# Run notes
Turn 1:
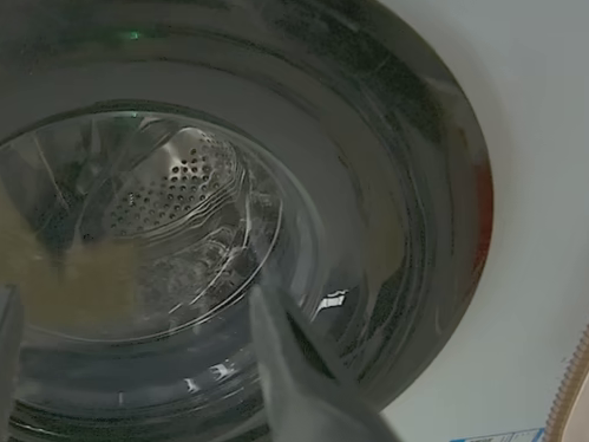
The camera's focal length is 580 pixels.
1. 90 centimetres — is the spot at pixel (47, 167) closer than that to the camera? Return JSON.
{"value": true}
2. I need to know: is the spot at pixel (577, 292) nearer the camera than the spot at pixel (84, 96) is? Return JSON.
{"value": false}
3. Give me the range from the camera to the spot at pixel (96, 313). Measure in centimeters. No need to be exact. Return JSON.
{"value_cm": 48}
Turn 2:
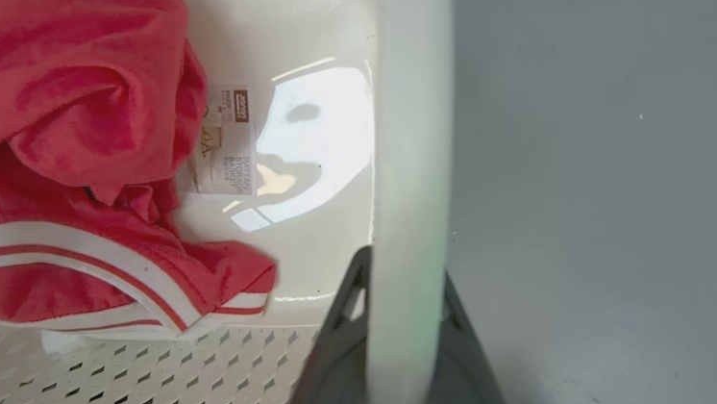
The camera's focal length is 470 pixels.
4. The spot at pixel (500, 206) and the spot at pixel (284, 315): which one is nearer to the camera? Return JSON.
{"value": "spot at pixel (284, 315)"}
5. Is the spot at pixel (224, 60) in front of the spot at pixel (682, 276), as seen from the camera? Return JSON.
{"value": true}
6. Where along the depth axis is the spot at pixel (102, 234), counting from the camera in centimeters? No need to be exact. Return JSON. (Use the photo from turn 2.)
{"value_cm": 21}
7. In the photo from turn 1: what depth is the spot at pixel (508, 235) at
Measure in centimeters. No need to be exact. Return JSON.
{"value_cm": 51}
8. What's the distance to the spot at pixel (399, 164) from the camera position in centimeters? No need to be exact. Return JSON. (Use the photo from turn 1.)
{"value_cm": 39}
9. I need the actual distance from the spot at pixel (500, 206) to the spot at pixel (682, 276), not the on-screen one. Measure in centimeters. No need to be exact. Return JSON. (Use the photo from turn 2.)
{"value_cm": 18}
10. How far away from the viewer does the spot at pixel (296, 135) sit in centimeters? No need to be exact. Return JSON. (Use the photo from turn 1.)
{"value_cm": 37}
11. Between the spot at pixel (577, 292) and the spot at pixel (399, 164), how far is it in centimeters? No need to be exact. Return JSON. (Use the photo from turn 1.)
{"value_cm": 27}
